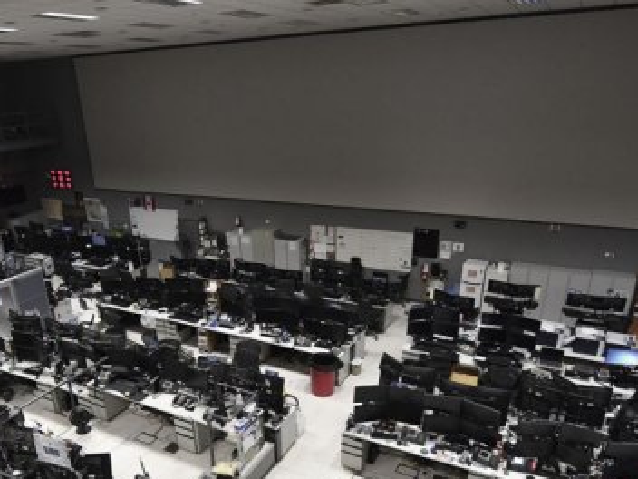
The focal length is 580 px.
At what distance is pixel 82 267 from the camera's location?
13107 millimetres

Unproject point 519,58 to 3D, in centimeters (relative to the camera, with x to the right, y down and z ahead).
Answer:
(353, -316, 1135)

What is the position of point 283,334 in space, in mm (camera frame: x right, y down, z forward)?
(-637, 1657, 9764)

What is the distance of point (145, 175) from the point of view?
1579cm

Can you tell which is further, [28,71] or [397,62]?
[28,71]

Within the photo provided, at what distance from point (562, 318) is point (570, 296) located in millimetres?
739

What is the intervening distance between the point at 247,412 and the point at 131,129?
10.5 meters

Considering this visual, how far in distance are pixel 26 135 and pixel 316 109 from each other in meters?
9.35

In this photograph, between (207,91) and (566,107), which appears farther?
(207,91)

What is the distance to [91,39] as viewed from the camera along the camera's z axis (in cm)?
1135

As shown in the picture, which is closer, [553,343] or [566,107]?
[553,343]

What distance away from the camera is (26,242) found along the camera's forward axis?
15.2 meters

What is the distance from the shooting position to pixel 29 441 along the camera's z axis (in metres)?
5.93

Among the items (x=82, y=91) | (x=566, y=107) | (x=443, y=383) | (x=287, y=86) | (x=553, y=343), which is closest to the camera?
(x=443, y=383)

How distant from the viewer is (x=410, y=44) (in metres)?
12.1

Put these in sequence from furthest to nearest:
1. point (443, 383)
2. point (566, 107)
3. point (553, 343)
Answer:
1. point (566, 107)
2. point (553, 343)
3. point (443, 383)

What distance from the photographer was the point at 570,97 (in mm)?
11119

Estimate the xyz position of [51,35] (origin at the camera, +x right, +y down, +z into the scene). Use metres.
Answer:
(-4.76, -3.55, 10.34)

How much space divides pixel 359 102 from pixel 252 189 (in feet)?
10.9

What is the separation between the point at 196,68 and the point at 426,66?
556 cm

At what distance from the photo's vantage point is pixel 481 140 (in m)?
11.9

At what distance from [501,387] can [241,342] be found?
4.45 meters

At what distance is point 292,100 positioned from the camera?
13515 mm
